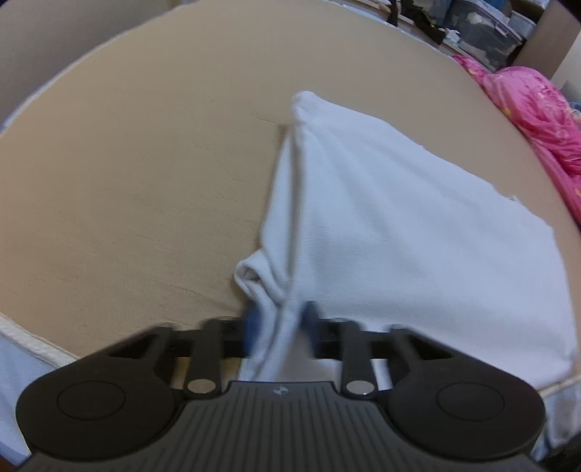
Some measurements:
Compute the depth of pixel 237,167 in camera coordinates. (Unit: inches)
8.7 inches.

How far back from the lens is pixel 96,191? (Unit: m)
0.177 metres.

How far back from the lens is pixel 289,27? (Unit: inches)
19.3 inches.

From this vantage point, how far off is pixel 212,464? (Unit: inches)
1.4 inches.

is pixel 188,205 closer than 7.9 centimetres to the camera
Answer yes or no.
No.

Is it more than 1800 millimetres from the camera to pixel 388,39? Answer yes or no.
No.

